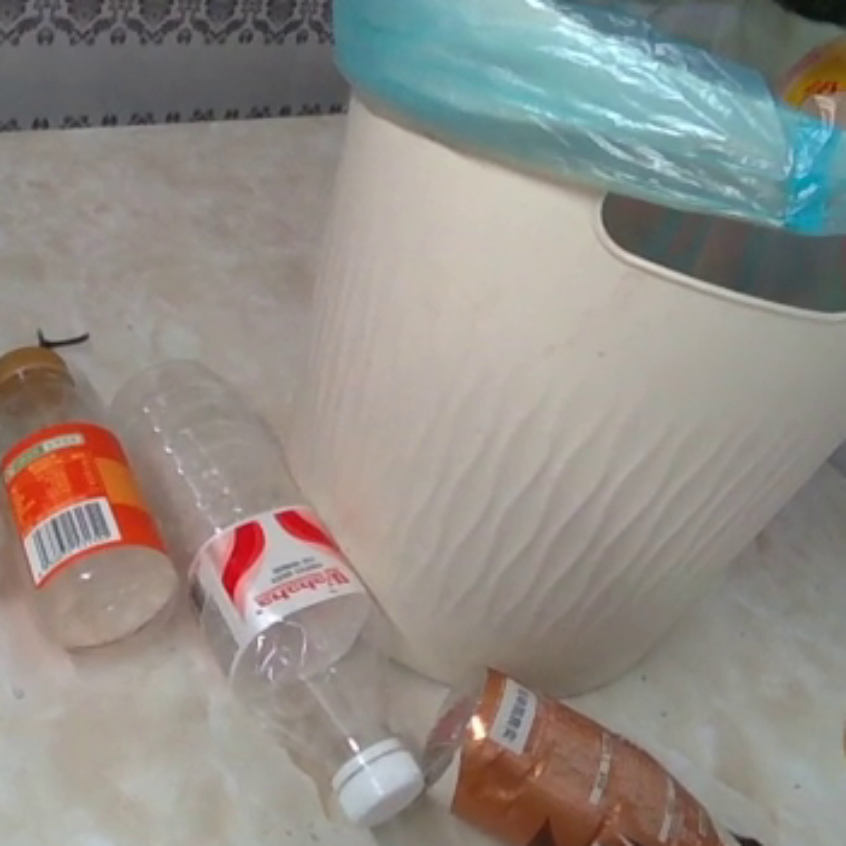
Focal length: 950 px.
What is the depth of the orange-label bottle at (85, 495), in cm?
36.9
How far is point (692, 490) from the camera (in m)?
0.335
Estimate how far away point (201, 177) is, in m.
0.718
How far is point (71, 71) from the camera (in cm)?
77.1
